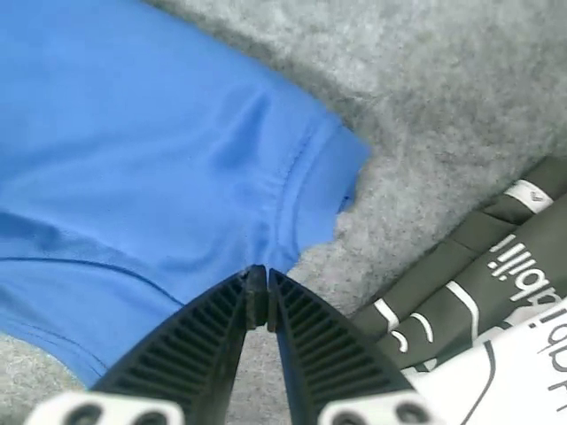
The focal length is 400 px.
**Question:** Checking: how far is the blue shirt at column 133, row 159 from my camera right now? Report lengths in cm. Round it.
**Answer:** 20 cm

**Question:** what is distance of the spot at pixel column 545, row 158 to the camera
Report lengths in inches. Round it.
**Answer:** 8 in

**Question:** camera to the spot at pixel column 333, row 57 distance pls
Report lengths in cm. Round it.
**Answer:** 18 cm

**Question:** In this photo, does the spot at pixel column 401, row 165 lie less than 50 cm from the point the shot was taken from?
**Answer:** Yes

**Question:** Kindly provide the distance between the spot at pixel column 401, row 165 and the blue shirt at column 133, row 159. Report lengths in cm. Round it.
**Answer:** 13 cm

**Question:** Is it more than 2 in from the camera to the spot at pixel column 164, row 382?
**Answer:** Yes

